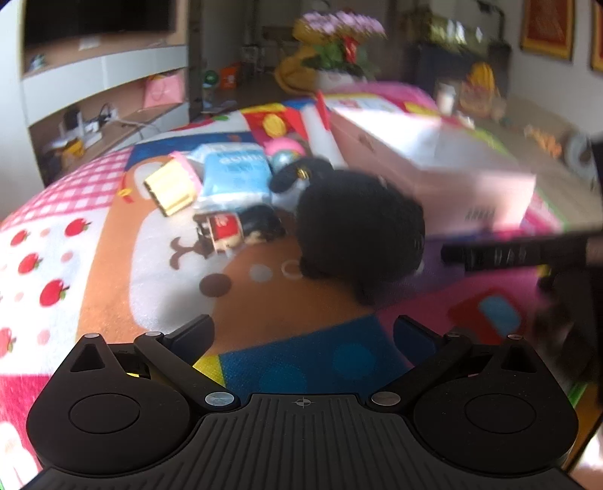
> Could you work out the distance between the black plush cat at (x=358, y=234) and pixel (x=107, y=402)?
approx. 141 millimeters
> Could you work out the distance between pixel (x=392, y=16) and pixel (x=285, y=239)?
approx. 5671 millimeters
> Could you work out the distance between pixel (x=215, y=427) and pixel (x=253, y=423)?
approx. 9 millimeters
